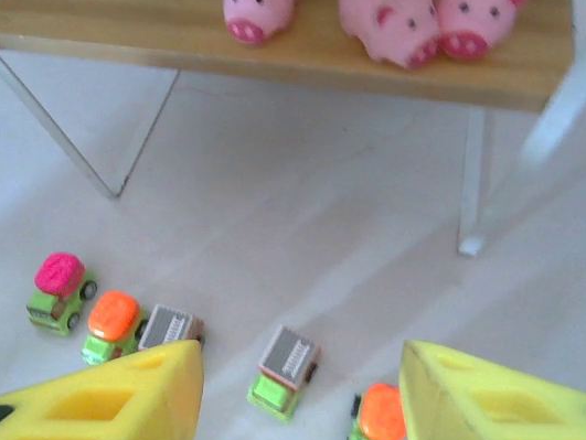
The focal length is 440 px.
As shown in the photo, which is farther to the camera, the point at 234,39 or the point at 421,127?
the point at 421,127

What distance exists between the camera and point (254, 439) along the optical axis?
270 mm

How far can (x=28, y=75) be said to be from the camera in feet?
1.429

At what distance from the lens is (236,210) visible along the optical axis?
343mm

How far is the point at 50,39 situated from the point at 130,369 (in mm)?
200

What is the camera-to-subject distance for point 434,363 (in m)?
0.078

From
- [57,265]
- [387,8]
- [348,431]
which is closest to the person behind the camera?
[387,8]

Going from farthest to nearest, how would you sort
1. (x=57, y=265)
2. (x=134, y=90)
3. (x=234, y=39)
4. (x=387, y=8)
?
(x=134, y=90) → (x=57, y=265) → (x=234, y=39) → (x=387, y=8)

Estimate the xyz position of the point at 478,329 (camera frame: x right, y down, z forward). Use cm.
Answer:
(12.3, 7.2, 28.7)

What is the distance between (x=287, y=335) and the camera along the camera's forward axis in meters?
0.260

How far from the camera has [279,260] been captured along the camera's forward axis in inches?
12.64

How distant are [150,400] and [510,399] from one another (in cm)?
5.8

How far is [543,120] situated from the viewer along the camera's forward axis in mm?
175

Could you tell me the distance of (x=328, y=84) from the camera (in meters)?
0.192

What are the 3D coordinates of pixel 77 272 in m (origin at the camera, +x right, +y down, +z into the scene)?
(-0.150, 0.037, 0.304)

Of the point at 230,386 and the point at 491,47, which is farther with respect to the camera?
the point at 230,386

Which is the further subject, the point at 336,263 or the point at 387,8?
the point at 336,263

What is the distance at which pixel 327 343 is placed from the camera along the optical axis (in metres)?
0.292

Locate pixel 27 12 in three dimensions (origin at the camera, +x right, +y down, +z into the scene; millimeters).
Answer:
(-139, -108, 222)

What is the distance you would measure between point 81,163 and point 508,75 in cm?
27.9

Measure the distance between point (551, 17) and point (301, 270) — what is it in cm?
21.1

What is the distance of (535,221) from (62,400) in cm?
32.9

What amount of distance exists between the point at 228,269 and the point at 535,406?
26.8 cm
